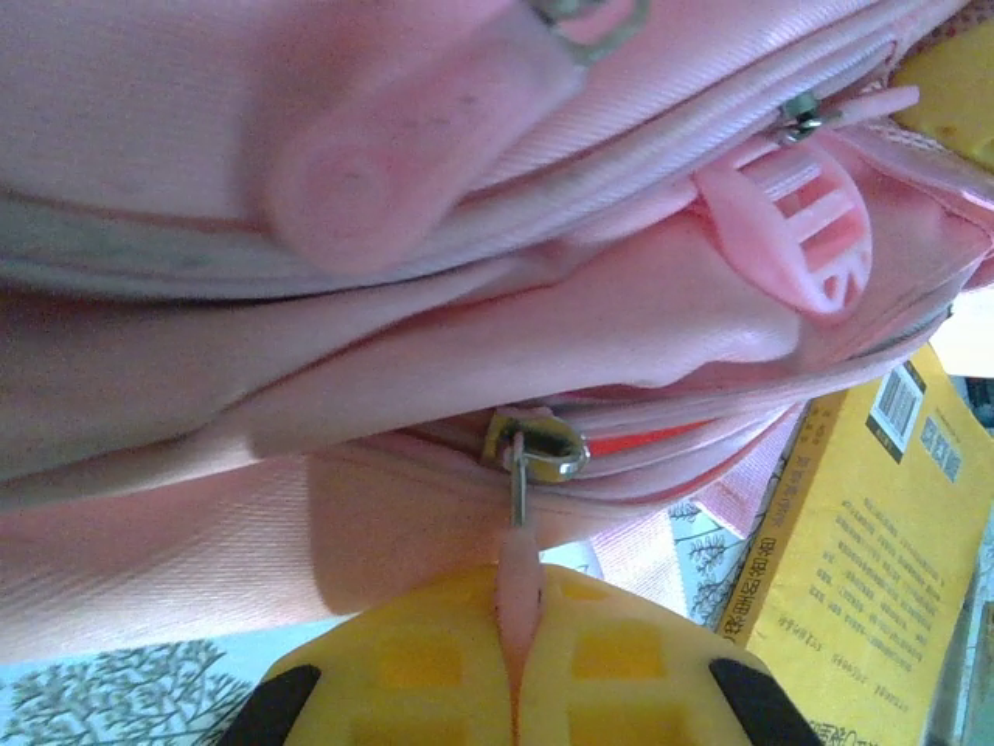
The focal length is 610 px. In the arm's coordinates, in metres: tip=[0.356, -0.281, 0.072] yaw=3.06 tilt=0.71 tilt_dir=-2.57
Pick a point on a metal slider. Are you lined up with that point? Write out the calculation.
Metal slider: pixel (536, 448)
Spot straight below the gripper: (466, 567)
Error right in the image: about 0.009 m
Error up in the image: about 0.021 m
Image right, in the arm's axes = (cos(yaw), sin(yaw)) = (cos(3.06), sin(3.06)) = (-0.997, 0.082)
Image up, in the arm's axes = (-sin(yaw), cos(yaw)) = (-0.082, -0.997)
Move = error right * image right + error up * image up = 0.009 * (-0.997, 0.082) + 0.021 * (-0.082, -0.997) = (-0.011, -0.020) m
Target = tip + move = (0.356, -0.281) + (-0.011, -0.020) = (0.345, -0.301) m
Distance to move = sqrt((-0.011)^2 + (-0.020)^2) = 0.023 m
Lined up (within 0.02 m)? 0.023 >= 0.02, so no
